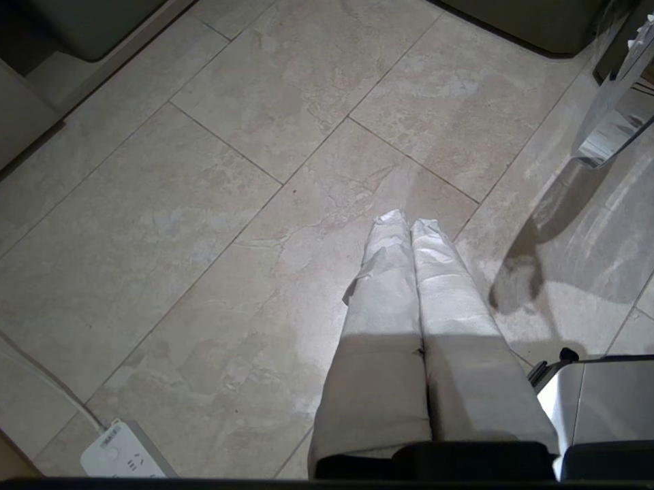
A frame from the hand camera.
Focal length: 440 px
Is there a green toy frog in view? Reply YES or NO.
NO

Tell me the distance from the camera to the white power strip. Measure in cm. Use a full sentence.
The z-distance from the camera to the white power strip is 74.9 centimetres.

